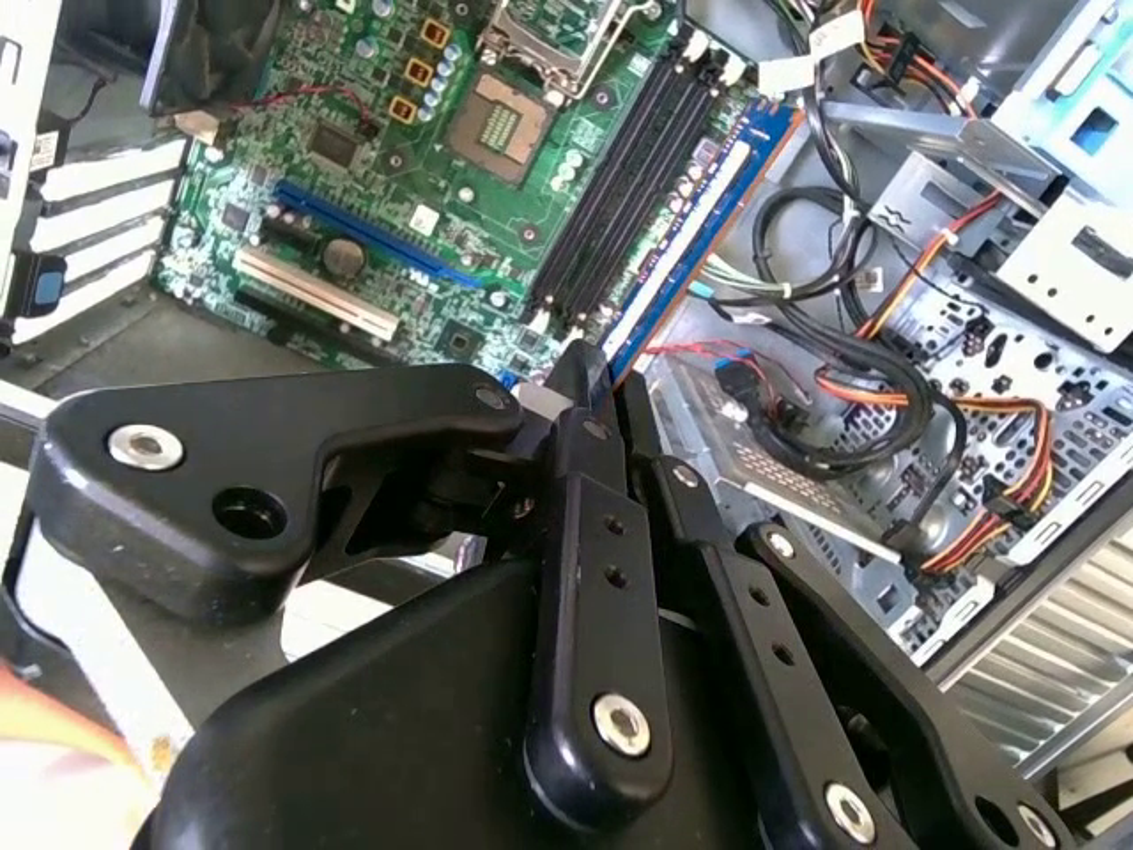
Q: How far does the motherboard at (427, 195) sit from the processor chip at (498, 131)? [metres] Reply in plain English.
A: Roughly 0.048 m.
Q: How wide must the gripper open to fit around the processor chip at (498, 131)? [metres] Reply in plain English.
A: roughly 0.041 m
